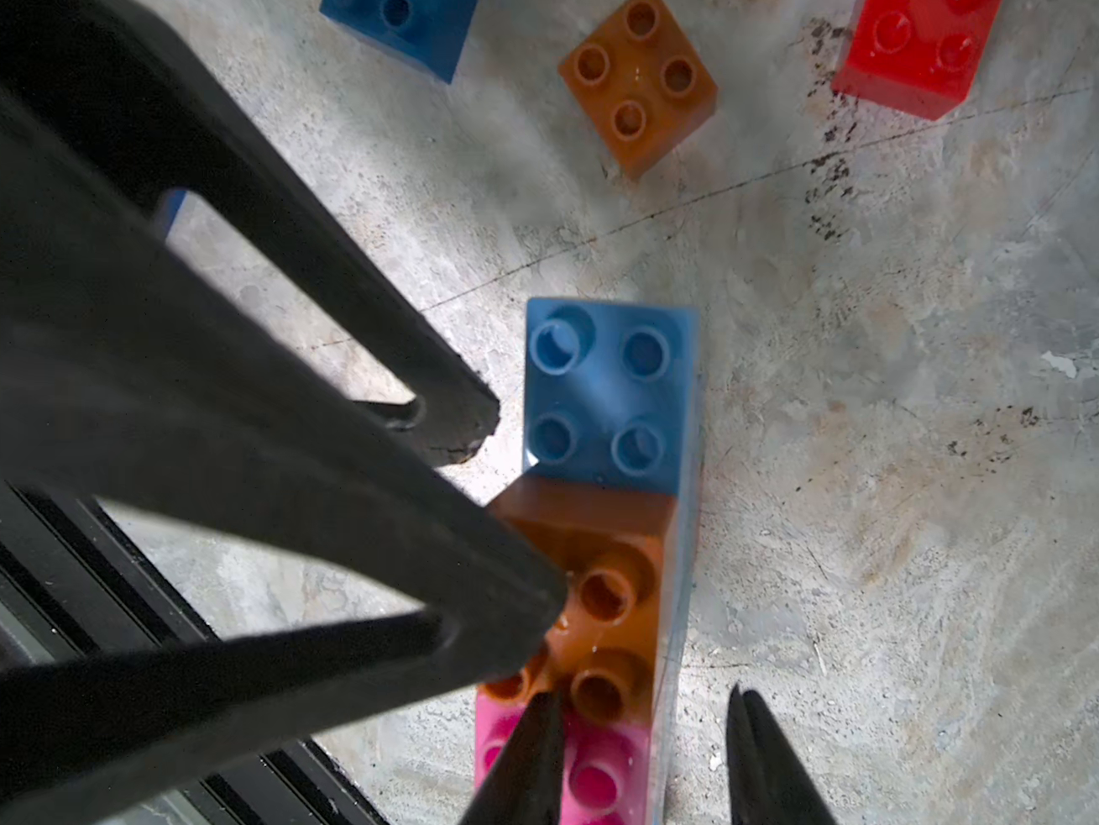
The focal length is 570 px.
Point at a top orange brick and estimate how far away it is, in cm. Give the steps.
Pixel: (644, 88)
Endpoints: (588, 116), (692, 47)
Size in the image = sqrt((692 - 588)**2 + (116 - 47)**2) = 125 px
True size ~ 3.1 cm
Depth = focal length * true size / size in the image = 570 * 3.1 / 125 = 14.1 cm
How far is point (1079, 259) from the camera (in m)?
0.167
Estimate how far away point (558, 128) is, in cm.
17.2
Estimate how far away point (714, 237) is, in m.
0.174
